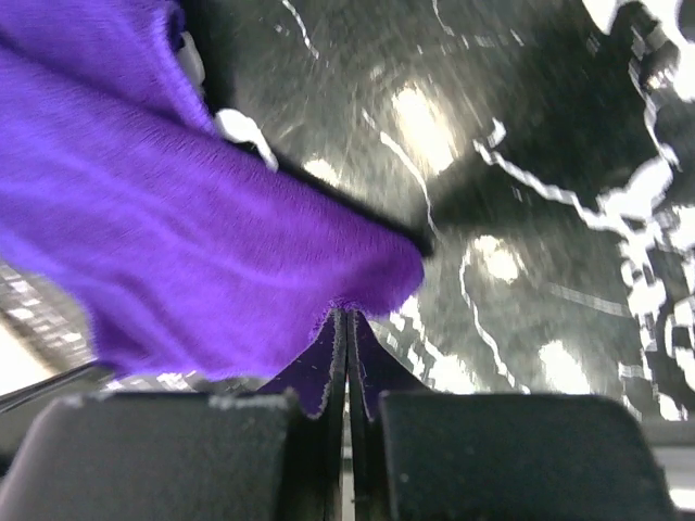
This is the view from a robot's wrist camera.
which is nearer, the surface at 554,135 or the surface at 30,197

the surface at 554,135

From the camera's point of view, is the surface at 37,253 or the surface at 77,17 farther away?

the surface at 37,253

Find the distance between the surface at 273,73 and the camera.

about 15 centimeters

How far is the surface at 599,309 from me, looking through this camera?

about 14 centimeters

